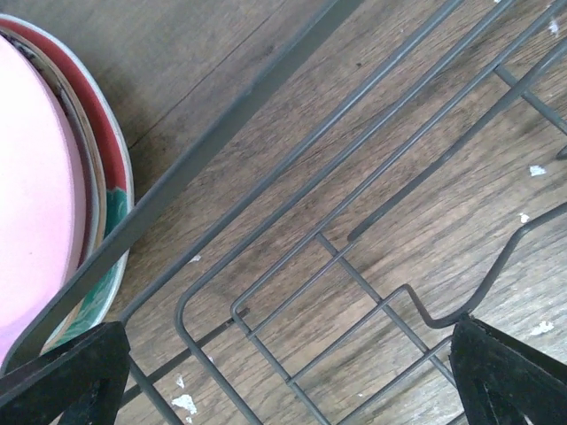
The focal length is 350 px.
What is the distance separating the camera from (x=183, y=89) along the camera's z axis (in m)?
0.20

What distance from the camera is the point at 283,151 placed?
0.614ft

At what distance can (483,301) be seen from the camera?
0.17 metres

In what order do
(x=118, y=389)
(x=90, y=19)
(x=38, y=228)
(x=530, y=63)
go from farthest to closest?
(x=90, y=19) > (x=38, y=228) > (x=530, y=63) > (x=118, y=389)

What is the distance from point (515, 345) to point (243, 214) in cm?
14.3

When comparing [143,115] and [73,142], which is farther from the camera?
[143,115]

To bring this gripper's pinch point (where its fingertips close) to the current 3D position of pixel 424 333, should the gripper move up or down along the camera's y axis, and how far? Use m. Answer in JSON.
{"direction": "down", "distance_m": 0.025}

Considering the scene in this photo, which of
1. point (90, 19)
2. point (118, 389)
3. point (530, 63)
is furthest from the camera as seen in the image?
point (90, 19)

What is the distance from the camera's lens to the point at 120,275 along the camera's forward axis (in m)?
0.18

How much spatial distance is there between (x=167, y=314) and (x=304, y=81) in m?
0.15

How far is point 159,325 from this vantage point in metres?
0.21

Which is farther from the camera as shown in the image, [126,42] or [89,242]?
[126,42]

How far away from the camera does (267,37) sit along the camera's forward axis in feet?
0.61

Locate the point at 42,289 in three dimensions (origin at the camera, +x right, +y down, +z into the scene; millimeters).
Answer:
(-133, 40, 187)

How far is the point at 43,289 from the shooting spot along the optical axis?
0.19 metres

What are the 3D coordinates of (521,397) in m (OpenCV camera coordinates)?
(0.046, 0.035, 0.067)

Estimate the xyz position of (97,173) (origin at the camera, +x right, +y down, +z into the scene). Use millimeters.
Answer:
(-94, -21, 171)

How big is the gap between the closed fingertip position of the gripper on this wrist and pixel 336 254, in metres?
0.09

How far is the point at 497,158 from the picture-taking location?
0.17 m

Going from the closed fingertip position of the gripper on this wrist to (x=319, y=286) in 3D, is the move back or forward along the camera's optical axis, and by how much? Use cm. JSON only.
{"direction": "forward", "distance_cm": 9.1}

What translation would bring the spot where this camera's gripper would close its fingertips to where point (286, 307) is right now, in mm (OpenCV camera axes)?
(-1, 16, 95)

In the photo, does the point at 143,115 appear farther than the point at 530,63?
Yes

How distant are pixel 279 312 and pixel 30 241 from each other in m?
0.14

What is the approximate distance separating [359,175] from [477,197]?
5.8cm

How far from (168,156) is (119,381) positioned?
138mm

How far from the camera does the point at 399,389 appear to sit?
17.9cm

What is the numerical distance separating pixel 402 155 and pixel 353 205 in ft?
0.12
